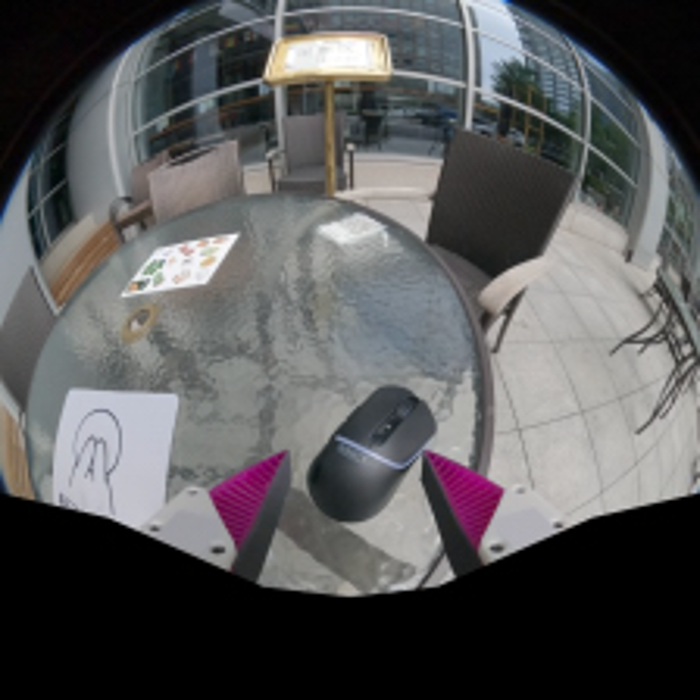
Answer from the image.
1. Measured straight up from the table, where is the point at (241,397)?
0 mm.
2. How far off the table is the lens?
213 mm.
